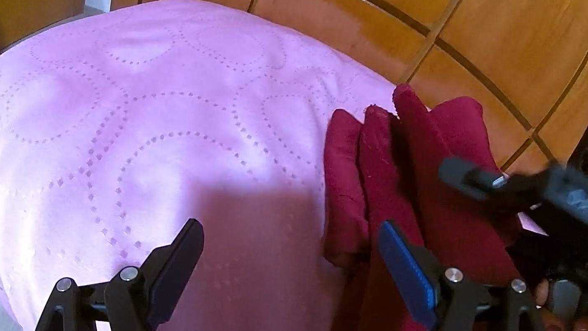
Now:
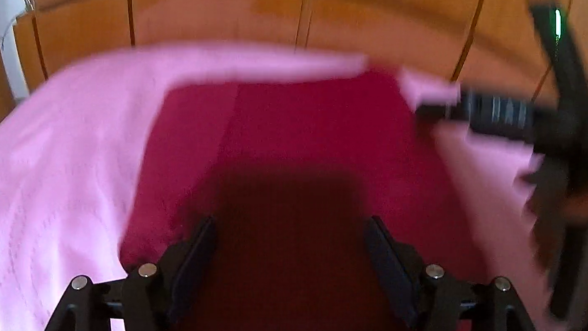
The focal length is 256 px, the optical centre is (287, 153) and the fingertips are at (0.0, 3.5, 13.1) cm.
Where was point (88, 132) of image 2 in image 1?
[217, 71]
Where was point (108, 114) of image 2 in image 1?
[241, 63]
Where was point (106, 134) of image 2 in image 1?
[240, 82]
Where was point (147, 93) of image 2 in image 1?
[279, 62]
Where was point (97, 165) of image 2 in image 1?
[235, 110]
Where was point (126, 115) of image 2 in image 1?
[264, 74]
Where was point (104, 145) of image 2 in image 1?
[241, 92]
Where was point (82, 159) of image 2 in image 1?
[208, 95]
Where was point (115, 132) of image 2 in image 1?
[253, 85]
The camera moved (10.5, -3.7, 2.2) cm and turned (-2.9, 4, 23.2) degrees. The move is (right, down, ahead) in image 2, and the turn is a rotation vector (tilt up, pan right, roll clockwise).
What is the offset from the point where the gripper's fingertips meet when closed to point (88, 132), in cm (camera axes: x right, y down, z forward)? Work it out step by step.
Same point in image 1: (217, 71)
Lens distortion: too large to triangulate
Estimated depth ≈ 23.1 cm
Right of the camera ≈ -23.3 cm
Down from the camera ≈ -2.4 cm
From the fingertips = (right, down, depth) - fingertips = (-23.3, -2.4, 23.1) - (0.0, 3.5, 13.1) = (-23.3, -5.9, 10.0) cm
Between the fingers? no
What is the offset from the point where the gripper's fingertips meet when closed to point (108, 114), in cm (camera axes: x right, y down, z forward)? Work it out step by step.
Same point in image 1: (241, 63)
Lens distortion: too large to triangulate
Estimated depth ≈ 25.5 cm
Right of the camera ≈ -22.1 cm
Down from the camera ≈ -4.8 cm
From the fingertips = (right, down, depth) - fingertips = (-22.1, -4.8, 25.5) - (0.0, 3.5, 13.1) = (-22.1, -8.3, 12.4) cm
Between the fingers? no
